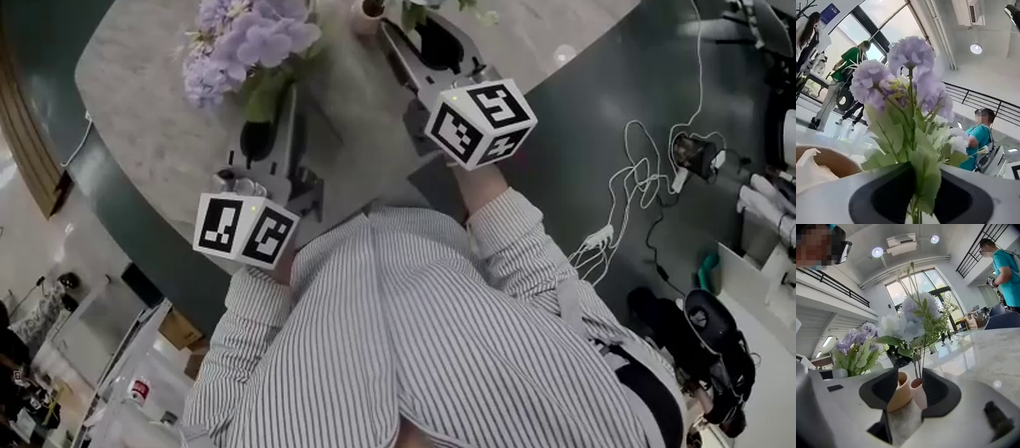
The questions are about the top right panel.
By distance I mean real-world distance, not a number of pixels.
Q: Between the point at [956, 8] and the point at [901, 23], how far is it?
A: 2.0m
Q: How far off is the point at [901, 23] from whoever took this picture?
A: 3.3m
Q: What is the distance between the camera and the point at [986, 95]?
A: 4.2m
Q: depth of the point at [984, 34]
A: 3.7m
Q: Which is farther from the spot the photo was taken from, the point at [956, 8] or the point at [963, 73]?
A: the point at [963, 73]
